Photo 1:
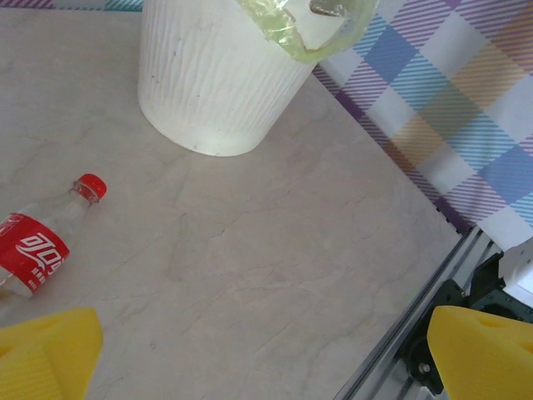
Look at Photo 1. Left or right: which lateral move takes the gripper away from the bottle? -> Right
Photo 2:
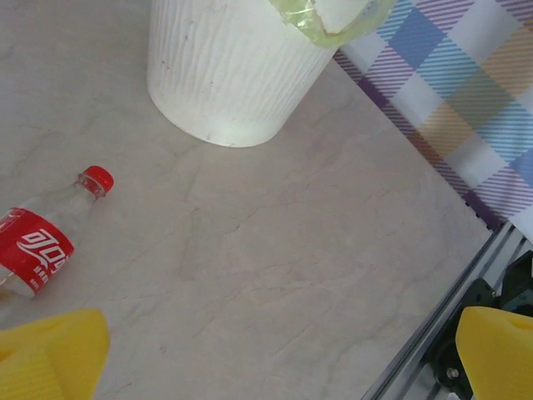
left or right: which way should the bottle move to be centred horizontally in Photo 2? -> Right
